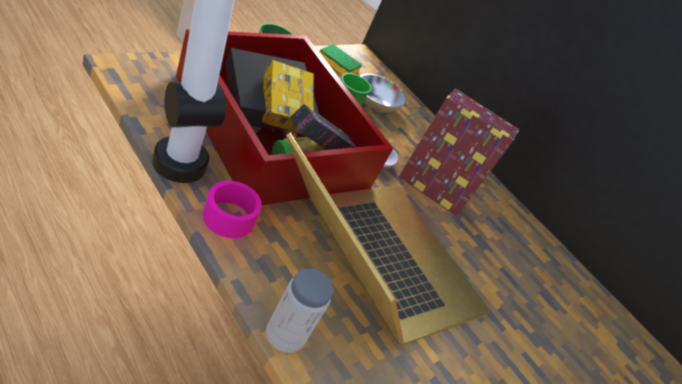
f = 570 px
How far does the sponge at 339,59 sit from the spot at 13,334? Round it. 44 in.
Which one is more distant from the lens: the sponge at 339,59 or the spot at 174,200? The sponge at 339,59.
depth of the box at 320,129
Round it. 43 in.
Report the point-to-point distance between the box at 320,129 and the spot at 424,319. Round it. 16 in.
